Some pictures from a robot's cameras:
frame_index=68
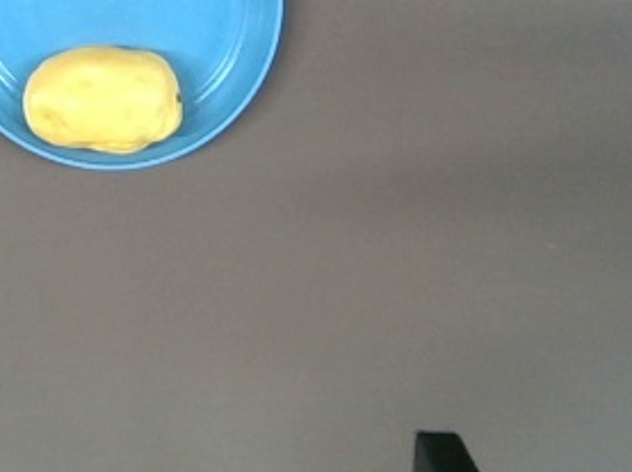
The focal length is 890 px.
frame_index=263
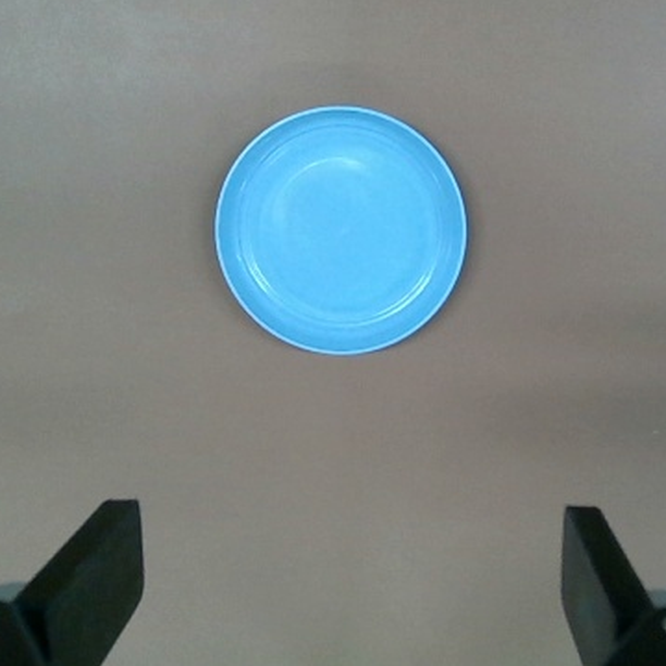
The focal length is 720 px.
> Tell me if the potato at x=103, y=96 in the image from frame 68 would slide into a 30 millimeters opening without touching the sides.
No.
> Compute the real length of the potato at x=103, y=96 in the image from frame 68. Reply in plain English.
close to 88 millimeters
